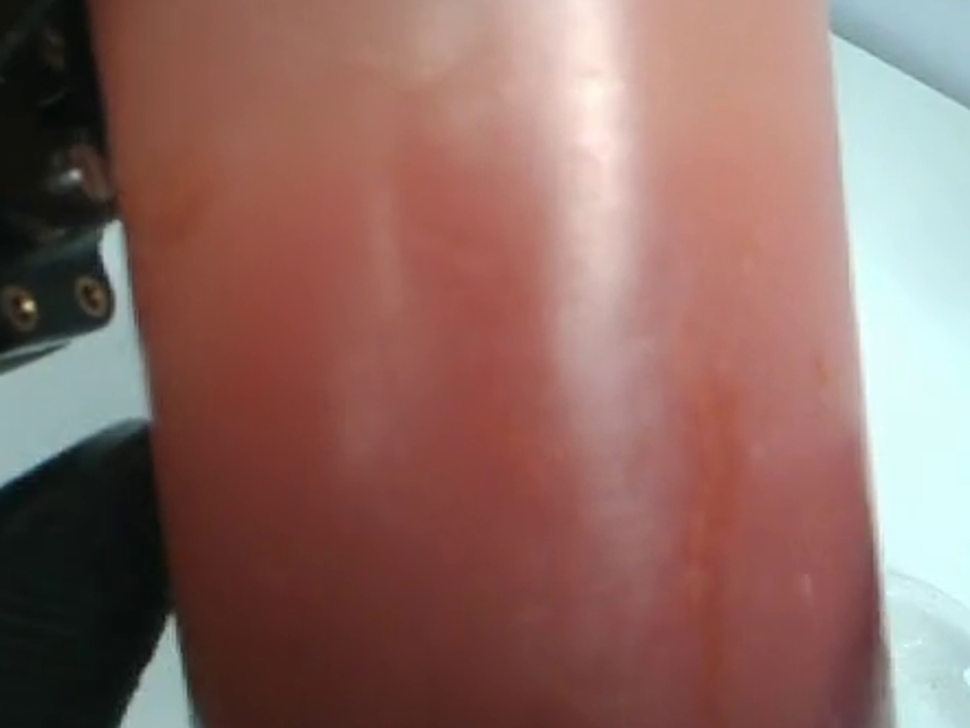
- How should the TCP move, along its own three axes, to reach the bottle at (465, 56)?
- 0.4 inches to the left; 2.3 inches up; 1.0 inches back
